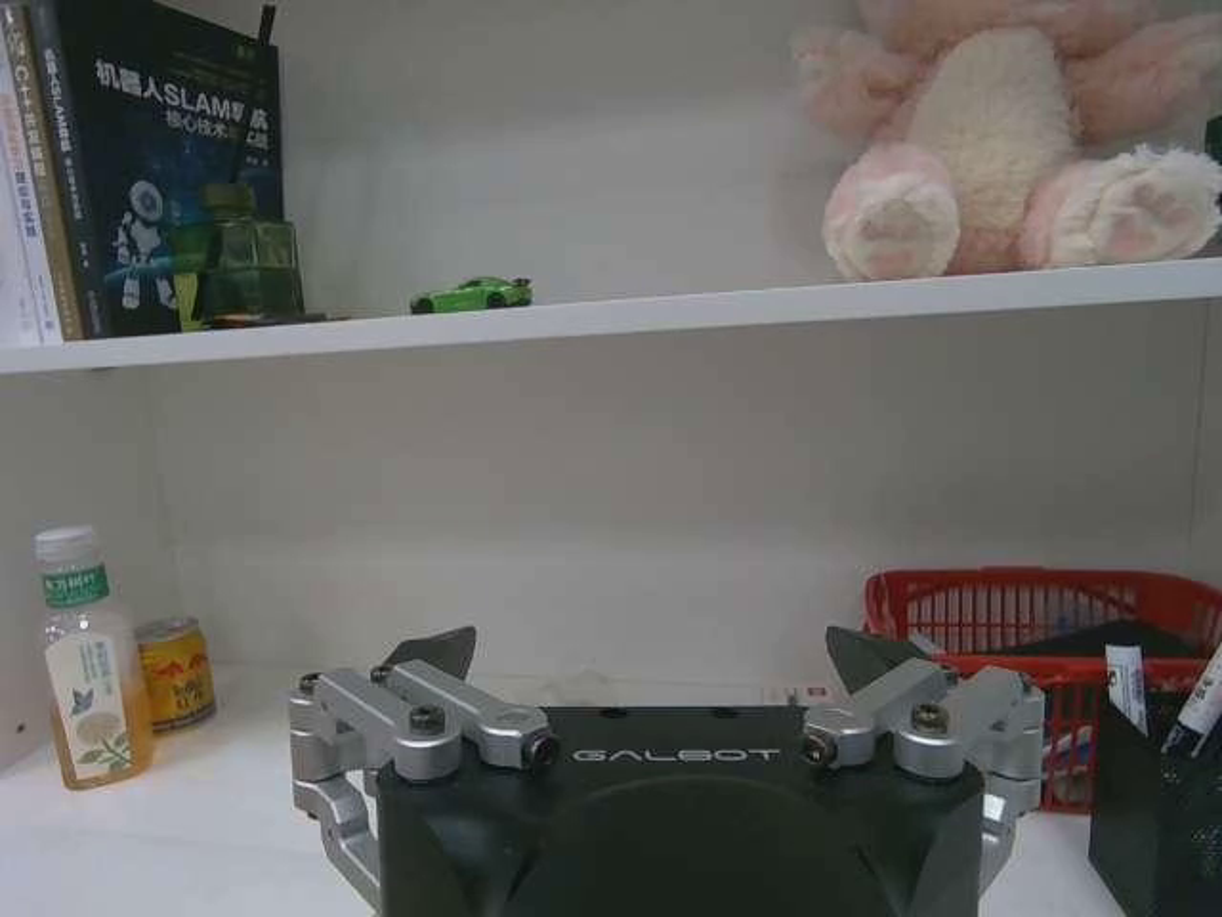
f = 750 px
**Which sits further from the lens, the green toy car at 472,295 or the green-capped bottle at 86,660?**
green-capped bottle

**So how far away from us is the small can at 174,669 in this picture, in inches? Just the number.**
25.9

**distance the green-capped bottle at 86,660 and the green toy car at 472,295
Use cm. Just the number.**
41.9

